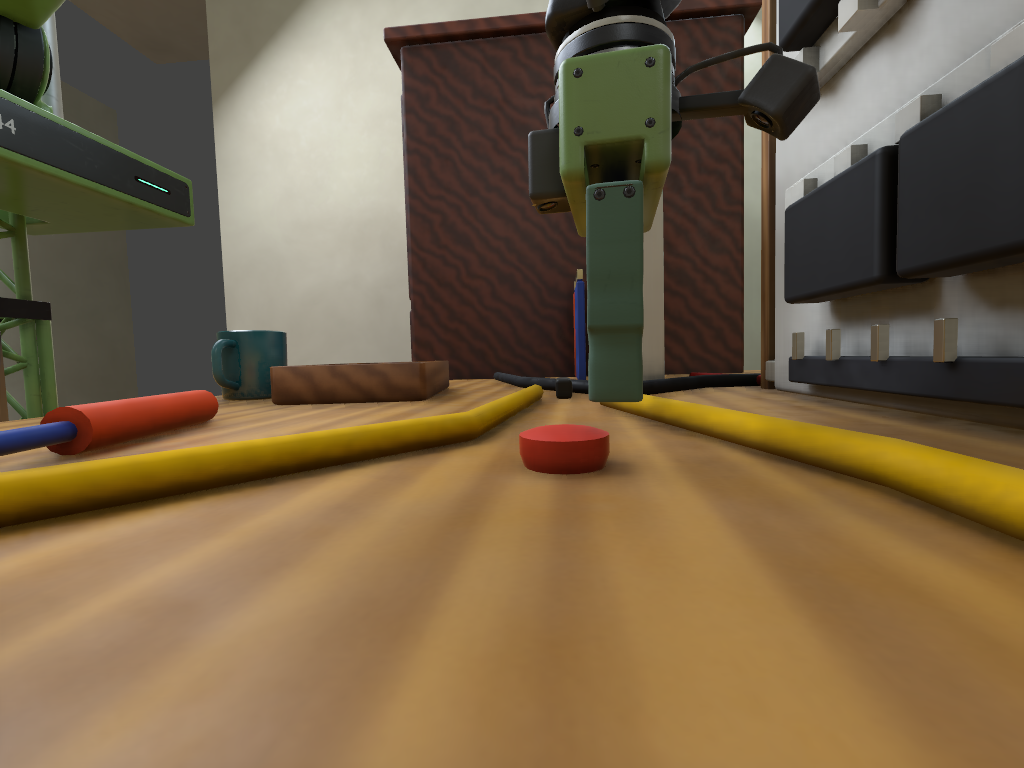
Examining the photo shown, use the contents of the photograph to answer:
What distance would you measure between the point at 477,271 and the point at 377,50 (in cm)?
161.3

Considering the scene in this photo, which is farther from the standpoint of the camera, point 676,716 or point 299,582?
point 299,582

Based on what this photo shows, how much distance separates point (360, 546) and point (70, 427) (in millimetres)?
248

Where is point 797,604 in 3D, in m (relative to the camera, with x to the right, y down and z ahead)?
(0.055, 0.042, 0.090)

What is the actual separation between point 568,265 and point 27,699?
1.002 m

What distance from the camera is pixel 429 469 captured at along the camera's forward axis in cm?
20.7

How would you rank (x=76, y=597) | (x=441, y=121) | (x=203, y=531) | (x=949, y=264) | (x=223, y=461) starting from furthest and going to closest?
1. (x=441, y=121)
2. (x=949, y=264)
3. (x=223, y=461)
4. (x=203, y=531)
5. (x=76, y=597)

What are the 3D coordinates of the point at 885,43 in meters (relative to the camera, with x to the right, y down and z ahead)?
(0.280, -0.255, 0.350)

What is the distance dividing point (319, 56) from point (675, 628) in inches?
101.64

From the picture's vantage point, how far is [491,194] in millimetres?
1011

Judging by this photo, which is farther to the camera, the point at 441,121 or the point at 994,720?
the point at 441,121

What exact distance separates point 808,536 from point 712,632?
5.8 cm

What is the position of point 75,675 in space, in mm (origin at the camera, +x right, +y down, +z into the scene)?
(-70, 47, 75)

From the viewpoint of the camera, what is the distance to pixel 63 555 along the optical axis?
4.85 inches

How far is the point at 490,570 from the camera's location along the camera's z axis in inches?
4.23

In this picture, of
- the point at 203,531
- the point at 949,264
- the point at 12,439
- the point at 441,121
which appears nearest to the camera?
the point at 203,531

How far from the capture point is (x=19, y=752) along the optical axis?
6.0 cm

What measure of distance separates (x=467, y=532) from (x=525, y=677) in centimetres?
6.2

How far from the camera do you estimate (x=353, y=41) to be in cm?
200.7

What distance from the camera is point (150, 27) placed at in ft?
8.550

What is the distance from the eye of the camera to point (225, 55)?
81.25 inches

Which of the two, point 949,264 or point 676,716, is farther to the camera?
point 949,264

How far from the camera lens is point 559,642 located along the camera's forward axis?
80mm
